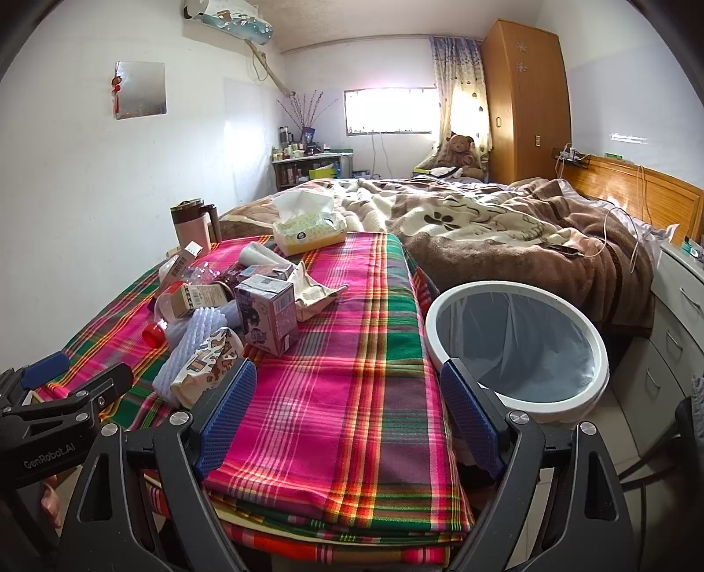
> Seen through the front of a slide of this image, which side holds the white round bin at (524, 342), left or right?
right
> Suppose the photo fades out column by column, beginning on the left. Is the white round bin at (524, 342) gone before the middle of the picture?
no
